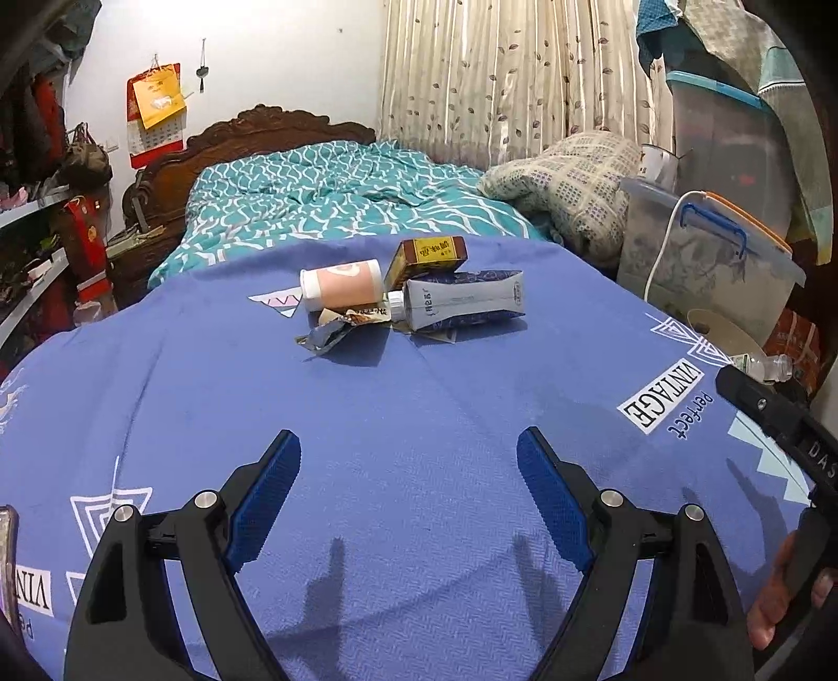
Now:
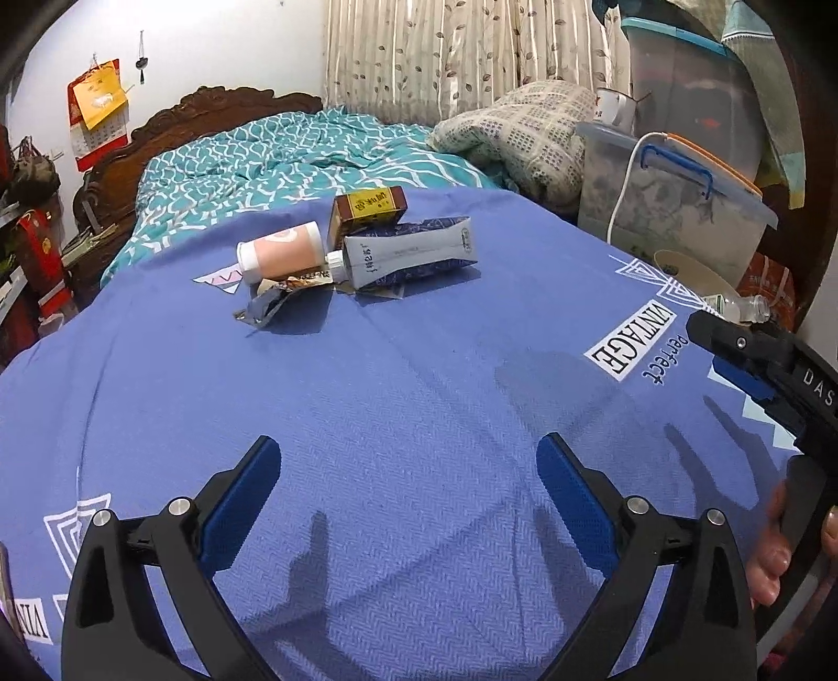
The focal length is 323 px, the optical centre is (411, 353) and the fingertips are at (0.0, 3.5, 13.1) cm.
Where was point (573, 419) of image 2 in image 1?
[601, 465]
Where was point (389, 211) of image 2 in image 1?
[450, 259]
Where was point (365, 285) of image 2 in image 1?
[423, 327]
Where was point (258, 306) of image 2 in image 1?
[320, 335]
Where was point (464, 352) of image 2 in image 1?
[508, 398]
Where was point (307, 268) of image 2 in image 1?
[365, 304]
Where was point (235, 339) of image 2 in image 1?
[289, 362]
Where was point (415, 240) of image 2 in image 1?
[472, 290]
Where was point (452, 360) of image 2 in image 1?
[496, 404]
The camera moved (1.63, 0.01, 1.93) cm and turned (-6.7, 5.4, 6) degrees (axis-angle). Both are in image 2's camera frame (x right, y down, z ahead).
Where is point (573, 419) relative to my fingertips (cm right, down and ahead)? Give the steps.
Same point in image 1: (601, 465)
Lens distortion: too large to triangulate
Estimated depth ≈ 17.1 cm
Right of the camera ≈ 9.6 cm
Down from the camera ≈ 4.0 cm
From the fingertips = (right, down, depth) − fingertips = (9.6, 4.0, 17.1) − (0.0, 3.5, 13.1) = (9.6, 0.5, 4.0) cm
Would closing now pinch that exact spot? no
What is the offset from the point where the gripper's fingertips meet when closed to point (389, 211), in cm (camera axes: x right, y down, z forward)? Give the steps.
Same point in image 1: (450, 259)
Lens distortion: too large to triangulate
Estimated depth ≈ 24.3 cm
Right of the camera ≈ -1.8 cm
Down from the camera ≈ -11.5 cm
From the fingertips = (right, down, depth) − fingertips = (-1.8, -11.5, 24.3) − (0.0, 3.5, 13.1) = (-1.8, -15.0, 11.2) cm
Would closing now pinch that exact spot? no
